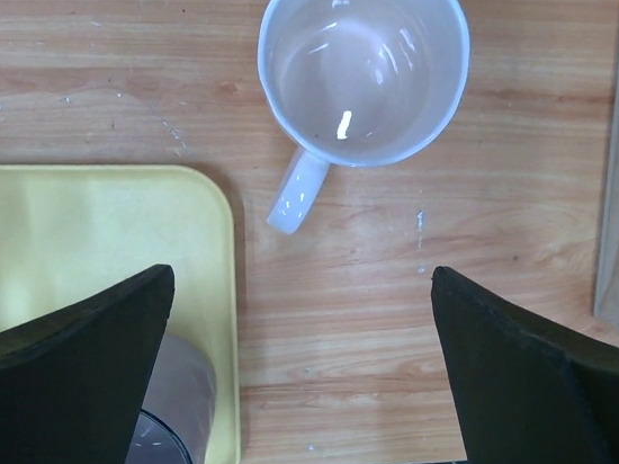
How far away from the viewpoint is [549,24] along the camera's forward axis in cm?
26.1

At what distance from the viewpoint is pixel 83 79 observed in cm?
25.2

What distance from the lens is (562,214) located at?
0.286 m

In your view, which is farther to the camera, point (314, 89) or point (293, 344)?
point (293, 344)

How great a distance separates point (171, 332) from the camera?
281 mm

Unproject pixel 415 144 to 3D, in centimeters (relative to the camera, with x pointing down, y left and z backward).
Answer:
(-3.7, -4.5, -18.5)

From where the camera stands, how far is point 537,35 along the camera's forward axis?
262mm

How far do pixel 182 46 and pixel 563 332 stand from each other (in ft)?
0.795

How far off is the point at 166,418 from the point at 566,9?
322 mm

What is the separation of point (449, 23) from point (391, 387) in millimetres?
231

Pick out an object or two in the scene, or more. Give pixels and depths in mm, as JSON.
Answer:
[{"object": "pink mug", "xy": [364, 62], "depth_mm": 259}, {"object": "tray", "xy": [98, 224], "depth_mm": 266}]

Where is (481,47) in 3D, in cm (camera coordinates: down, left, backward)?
(-11.3, -10.5, -26.2)

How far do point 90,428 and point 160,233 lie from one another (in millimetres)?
180

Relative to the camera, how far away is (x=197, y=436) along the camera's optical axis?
0.223 metres

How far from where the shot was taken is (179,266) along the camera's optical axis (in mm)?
274

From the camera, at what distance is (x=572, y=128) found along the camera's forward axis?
0.275 metres

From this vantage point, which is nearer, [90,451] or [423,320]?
[90,451]

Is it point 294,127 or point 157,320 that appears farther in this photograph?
point 294,127
